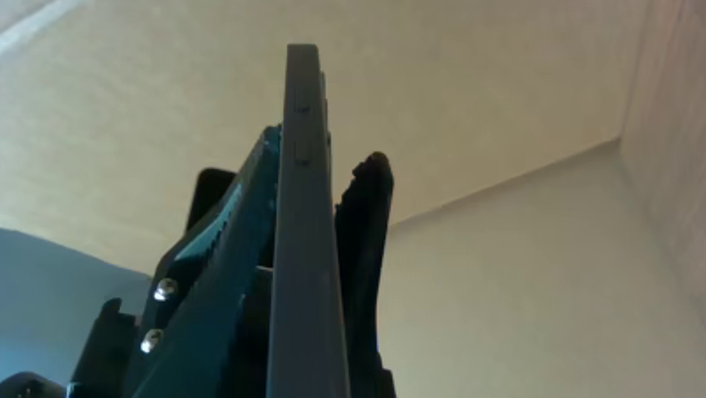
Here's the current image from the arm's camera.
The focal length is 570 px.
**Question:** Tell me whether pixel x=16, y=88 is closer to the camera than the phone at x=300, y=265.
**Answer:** No.

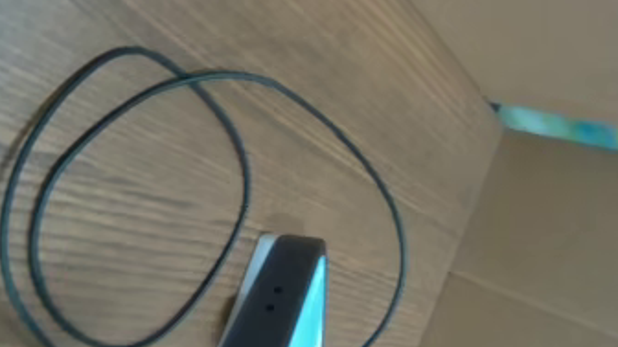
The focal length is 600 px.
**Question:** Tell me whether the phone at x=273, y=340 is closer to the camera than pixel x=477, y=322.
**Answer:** Yes.

